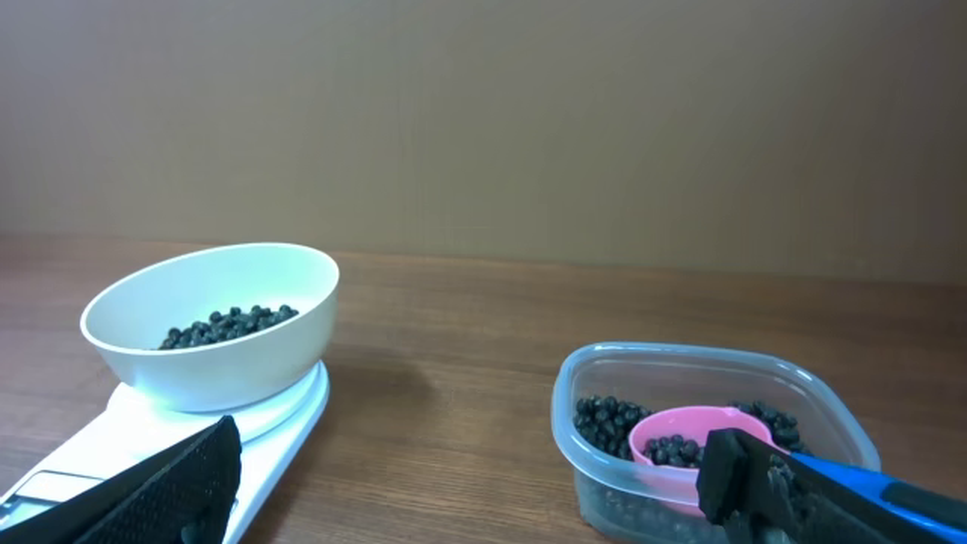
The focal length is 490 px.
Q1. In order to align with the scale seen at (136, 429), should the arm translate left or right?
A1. left

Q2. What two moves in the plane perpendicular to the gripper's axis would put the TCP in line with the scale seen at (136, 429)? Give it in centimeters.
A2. 22.7cm to the left and 15.7cm down

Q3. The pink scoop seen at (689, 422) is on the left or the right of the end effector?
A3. right

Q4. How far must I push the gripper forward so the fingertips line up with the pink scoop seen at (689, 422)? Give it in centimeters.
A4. 16.6cm

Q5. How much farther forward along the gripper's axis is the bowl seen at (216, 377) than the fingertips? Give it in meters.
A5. 0.169m

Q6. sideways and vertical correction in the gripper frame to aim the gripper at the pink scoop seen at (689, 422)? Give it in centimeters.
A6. 13.0cm to the right and 14.0cm down

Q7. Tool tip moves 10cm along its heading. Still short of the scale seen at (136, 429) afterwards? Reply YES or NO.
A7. YES

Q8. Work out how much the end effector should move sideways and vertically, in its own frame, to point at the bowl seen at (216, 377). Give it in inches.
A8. 6.3in to the left and 4.3in down

